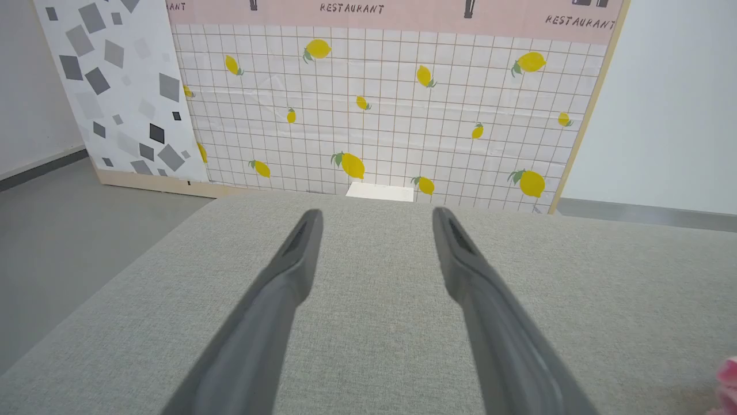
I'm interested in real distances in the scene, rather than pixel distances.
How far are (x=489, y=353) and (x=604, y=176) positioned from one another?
1295 mm

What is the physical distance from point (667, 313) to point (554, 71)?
695 millimetres

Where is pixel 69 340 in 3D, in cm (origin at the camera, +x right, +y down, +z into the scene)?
(-26.9, 13.1, 24.0)

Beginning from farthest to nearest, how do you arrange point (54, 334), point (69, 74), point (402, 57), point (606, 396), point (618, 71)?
point (69, 74)
point (618, 71)
point (402, 57)
point (54, 334)
point (606, 396)

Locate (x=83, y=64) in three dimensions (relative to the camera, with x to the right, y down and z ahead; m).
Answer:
(-0.975, -0.453, 0.924)

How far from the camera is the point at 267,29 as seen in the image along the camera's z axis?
79.5 cm

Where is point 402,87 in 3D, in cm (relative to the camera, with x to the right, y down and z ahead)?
(10.7, -31.7, 81.8)

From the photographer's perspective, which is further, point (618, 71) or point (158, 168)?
point (158, 168)

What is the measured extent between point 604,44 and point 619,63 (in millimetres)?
252

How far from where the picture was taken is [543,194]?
90.1cm

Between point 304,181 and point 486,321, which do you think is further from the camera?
point 304,181

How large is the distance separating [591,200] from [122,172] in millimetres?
1895

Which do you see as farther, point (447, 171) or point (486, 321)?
point (447, 171)

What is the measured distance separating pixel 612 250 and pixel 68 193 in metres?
1.778

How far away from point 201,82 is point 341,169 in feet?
1.732

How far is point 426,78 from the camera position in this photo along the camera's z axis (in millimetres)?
798

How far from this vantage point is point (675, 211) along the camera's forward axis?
3.423ft

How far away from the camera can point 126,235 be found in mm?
933

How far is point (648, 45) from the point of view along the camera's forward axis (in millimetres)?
819

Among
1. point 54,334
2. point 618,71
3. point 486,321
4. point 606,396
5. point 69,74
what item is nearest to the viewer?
point 486,321

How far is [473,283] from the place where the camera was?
3.03 inches

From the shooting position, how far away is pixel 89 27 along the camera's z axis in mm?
858

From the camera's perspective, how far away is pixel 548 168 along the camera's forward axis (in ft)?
2.818
